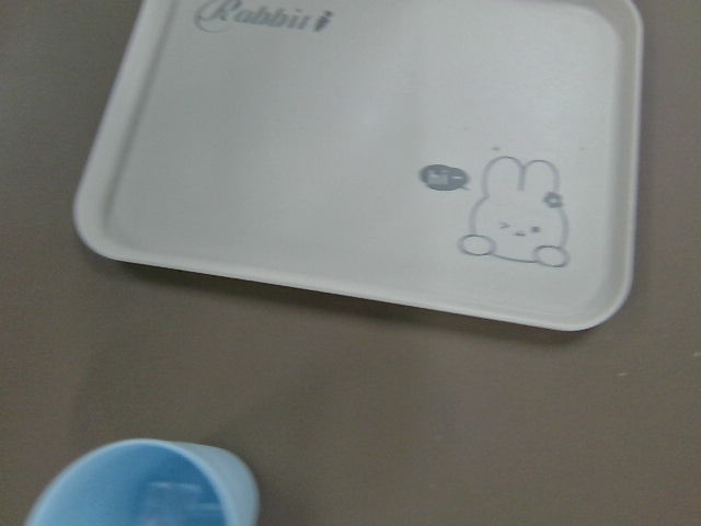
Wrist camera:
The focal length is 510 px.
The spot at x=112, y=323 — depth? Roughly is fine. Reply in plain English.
The distance between the lens and the spot at x=112, y=323 is 0.28m.

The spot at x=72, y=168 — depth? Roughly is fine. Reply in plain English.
The distance between the lens and the spot at x=72, y=168 is 0.30m.

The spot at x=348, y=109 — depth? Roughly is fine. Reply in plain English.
The distance between the lens and the spot at x=348, y=109 is 0.31m.

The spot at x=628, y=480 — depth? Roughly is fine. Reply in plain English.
The distance between the lens and the spot at x=628, y=480 is 0.25m.

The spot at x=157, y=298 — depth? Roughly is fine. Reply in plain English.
The distance between the lens and the spot at x=157, y=298 is 0.28m.

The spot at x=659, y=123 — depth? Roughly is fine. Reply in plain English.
The distance between the lens and the spot at x=659, y=123 is 0.30m.

